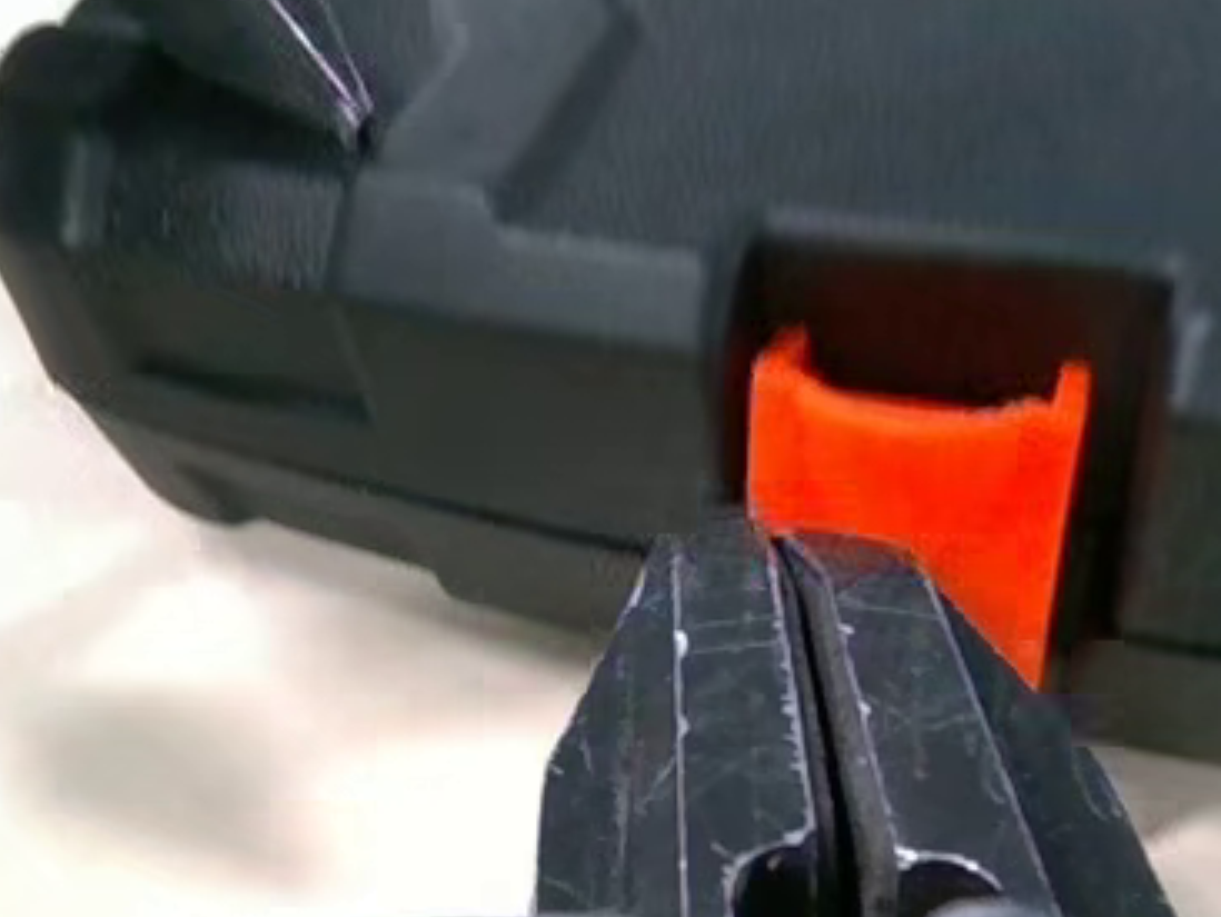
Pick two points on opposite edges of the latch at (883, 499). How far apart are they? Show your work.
Real span: about 2.8 cm
Opposite edges: (748, 480), (1069, 526)
Apparent span = sqrt((1069 - 748)^2 + (526 - 480)^2) = 324 px
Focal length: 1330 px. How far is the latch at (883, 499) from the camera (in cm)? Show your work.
Distance from the camera = focal length * real span / apparent span = 1330 * 2.8 / 324 = 11.5 cm
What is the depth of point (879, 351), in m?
0.116
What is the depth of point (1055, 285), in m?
0.108
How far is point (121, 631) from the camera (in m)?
0.170
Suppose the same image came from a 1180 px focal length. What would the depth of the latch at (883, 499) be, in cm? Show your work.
Distance from the camera = focal length * real span / apparent span = 1180 * 2.8 / 324 = 10.2 cm
